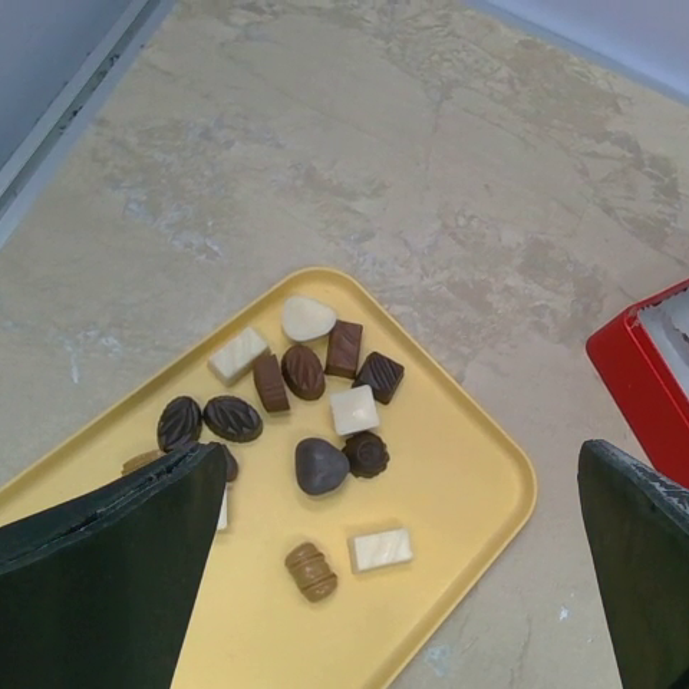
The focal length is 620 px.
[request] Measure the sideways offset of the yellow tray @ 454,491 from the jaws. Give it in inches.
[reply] 1 in right.
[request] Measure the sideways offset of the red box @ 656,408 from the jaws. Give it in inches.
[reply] 6 in right.
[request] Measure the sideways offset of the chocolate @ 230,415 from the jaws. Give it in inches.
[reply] 4 in left.
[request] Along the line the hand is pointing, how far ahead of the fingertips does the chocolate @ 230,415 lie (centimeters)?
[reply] 13 cm.
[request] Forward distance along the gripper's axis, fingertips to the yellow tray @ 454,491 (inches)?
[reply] 5 in.
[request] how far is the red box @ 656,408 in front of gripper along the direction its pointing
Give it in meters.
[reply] 0.17 m.
